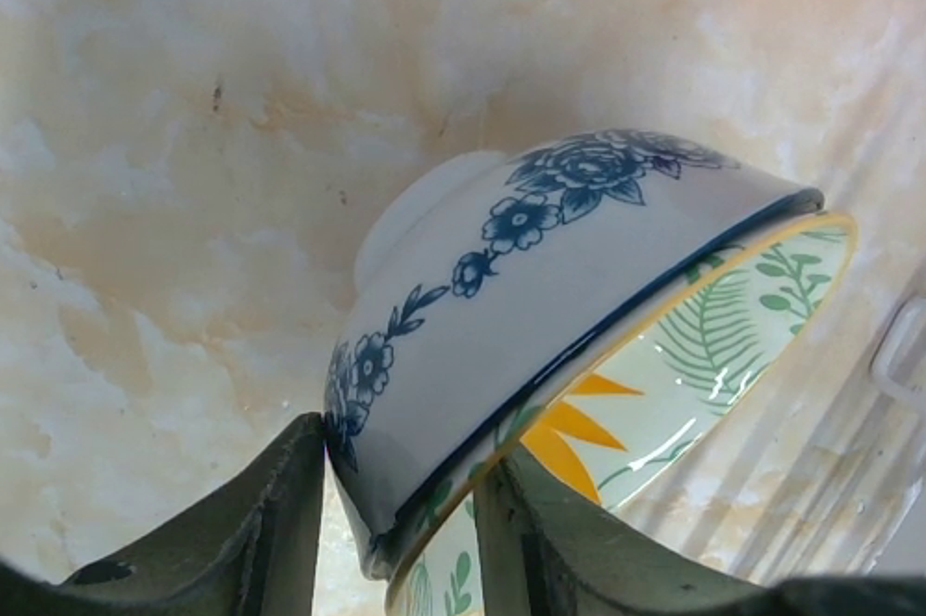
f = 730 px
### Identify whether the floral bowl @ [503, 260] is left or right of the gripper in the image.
Confirmed: right.

